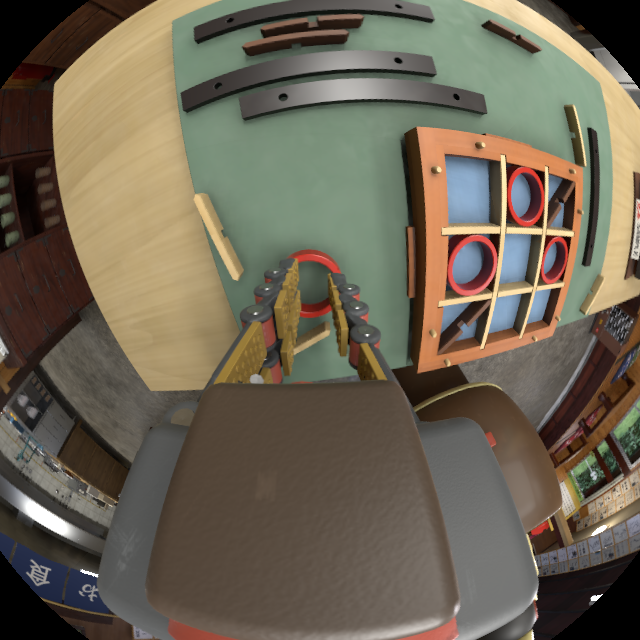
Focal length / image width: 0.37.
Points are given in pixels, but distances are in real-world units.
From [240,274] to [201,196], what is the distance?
0.09m

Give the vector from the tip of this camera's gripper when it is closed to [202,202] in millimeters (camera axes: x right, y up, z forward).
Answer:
(-104, 91, 14)

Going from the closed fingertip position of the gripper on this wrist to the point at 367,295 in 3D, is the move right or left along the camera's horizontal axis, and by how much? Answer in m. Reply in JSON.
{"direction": "right", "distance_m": 0.057}

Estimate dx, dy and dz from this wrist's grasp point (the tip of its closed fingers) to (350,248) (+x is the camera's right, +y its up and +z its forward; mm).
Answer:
(35, 55, 64)

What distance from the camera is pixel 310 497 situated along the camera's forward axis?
19 mm

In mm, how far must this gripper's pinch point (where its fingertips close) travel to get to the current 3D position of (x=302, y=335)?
121

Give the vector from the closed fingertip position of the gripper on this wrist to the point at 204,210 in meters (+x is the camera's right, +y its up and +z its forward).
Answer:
(-0.102, 0.084, 0.018)

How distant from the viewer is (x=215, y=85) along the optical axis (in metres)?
0.13

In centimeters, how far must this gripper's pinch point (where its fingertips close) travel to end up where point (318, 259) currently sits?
6.3

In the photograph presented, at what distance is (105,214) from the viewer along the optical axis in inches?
7.75

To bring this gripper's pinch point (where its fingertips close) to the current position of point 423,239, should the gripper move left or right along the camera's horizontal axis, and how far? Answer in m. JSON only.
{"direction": "right", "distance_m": 0.102}

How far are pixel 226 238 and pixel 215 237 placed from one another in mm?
16

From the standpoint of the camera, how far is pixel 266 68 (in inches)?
4.84

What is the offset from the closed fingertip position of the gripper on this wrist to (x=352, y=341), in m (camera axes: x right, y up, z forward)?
(0.020, -0.028, -0.059)

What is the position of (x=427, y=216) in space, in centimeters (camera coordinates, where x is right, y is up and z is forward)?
(9.6, 9.2, 18.3)

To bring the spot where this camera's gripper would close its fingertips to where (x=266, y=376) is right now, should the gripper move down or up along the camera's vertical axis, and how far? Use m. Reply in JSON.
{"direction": "down", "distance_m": 0.044}

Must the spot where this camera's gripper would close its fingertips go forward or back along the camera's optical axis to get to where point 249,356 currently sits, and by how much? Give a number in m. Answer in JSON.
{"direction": "back", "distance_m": 0.082}

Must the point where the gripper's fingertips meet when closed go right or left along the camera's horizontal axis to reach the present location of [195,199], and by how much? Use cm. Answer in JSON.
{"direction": "left", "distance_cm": 11.1}

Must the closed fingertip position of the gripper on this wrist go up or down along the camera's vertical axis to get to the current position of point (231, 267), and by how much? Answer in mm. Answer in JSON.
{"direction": "up", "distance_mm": 34}
